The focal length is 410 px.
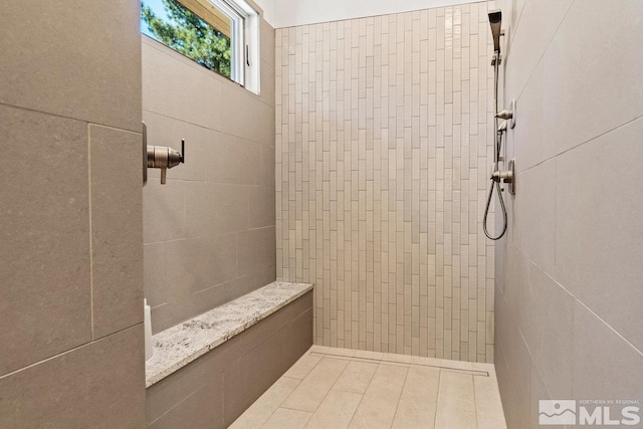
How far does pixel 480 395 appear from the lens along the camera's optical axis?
2.39m

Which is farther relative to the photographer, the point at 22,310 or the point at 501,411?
the point at 501,411

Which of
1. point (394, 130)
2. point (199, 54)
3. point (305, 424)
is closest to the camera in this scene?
point (305, 424)

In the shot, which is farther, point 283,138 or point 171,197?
point 283,138

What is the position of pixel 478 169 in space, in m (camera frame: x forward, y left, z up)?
(2.80, -1.06, 0.31)

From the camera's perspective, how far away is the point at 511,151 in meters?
1.95

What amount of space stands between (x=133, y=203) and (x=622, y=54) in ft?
3.07

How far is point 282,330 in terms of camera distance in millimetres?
2684

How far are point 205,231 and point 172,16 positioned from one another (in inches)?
47.0

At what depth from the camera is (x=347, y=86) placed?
10.0 feet

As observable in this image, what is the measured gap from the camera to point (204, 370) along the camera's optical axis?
6.16 ft

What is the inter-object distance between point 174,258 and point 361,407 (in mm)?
1289

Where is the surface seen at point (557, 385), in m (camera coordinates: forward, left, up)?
(1.05, -0.60, -0.43)

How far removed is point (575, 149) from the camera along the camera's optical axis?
922 millimetres

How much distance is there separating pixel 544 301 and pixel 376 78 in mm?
2173

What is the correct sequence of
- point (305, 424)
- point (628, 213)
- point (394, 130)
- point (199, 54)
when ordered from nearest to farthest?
1. point (628, 213)
2. point (305, 424)
3. point (199, 54)
4. point (394, 130)

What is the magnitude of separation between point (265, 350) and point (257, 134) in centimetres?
150

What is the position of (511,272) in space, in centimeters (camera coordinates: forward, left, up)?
(192, -88, -27)

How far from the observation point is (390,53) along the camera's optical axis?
296 centimetres

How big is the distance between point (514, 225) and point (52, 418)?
1.75 metres

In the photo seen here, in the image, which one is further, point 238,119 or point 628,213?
point 238,119

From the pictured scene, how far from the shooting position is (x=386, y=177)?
118 inches

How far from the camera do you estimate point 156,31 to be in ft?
6.89
